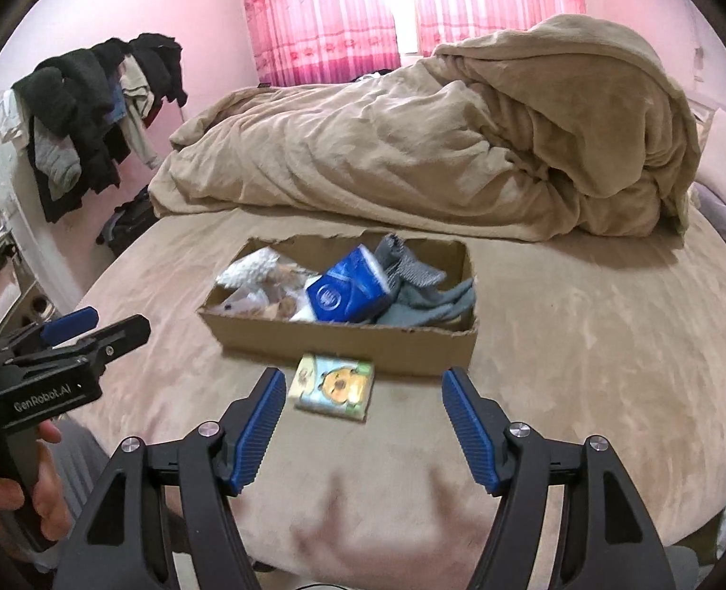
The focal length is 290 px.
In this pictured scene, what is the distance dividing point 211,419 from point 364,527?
174mm

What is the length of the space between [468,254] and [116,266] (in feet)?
2.297

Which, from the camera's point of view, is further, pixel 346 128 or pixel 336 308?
pixel 346 128

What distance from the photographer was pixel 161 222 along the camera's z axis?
61.8 cm

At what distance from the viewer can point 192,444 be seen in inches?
2.54

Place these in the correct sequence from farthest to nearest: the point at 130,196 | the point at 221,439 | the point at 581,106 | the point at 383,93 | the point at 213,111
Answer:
the point at 130,196
the point at 213,111
the point at 383,93
the point at 581,106
the point at 221,439

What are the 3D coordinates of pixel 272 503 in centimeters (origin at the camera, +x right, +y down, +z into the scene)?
(-7.4, 17.1, 18.6)

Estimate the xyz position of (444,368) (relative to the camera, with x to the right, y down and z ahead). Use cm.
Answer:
(6.9, 6.3, 23.6)

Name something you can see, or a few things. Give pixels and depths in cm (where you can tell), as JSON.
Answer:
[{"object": "rack", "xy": [88, 122]}, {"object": "blue tissue pack", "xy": [347, 292], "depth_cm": 26.4}, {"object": "white beaded bag", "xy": [247, 270], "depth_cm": 27.4}, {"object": "shallow cardboard box", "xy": [340, 340], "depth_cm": 22.8}, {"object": "small yellow-green picture card", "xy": [334, 387], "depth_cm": 22.9}]

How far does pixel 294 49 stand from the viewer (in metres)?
1.955

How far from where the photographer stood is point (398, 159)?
1.261 feet

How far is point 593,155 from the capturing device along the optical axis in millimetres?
277

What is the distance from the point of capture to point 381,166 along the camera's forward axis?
1.306 ft

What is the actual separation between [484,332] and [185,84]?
8.251ft

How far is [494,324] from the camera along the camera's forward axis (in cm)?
29.0

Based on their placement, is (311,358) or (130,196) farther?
(130,196)

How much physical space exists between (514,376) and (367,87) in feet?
2.254

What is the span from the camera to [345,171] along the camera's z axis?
1.406 feet
